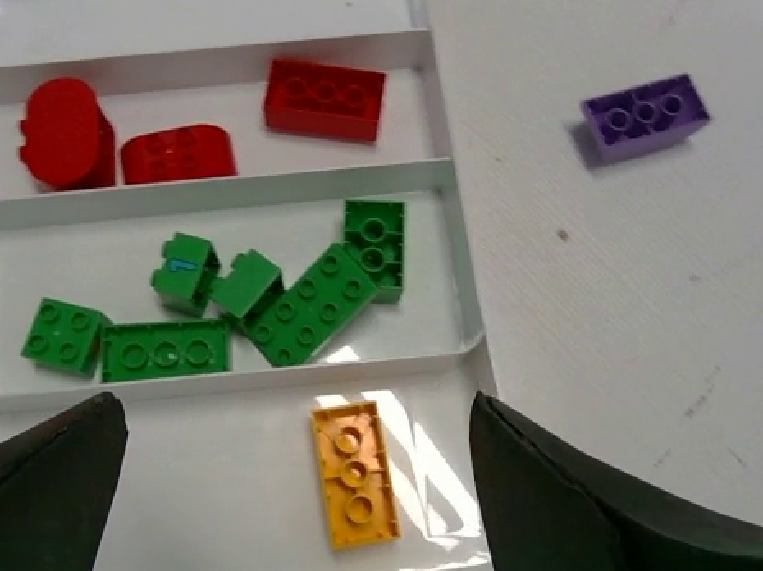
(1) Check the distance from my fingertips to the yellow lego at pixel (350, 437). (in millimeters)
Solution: Approximately 164 mm.
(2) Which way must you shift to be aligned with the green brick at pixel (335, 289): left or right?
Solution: Right.
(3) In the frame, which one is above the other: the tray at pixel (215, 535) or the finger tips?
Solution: The finger tips.
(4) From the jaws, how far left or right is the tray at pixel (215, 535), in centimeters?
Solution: 4.6 cm to the left.
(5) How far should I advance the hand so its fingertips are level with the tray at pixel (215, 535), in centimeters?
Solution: Approximately 4.0 cm.
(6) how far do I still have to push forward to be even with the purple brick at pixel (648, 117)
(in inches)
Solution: Approximately 9.4 in.
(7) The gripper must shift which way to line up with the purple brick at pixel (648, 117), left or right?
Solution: Right.
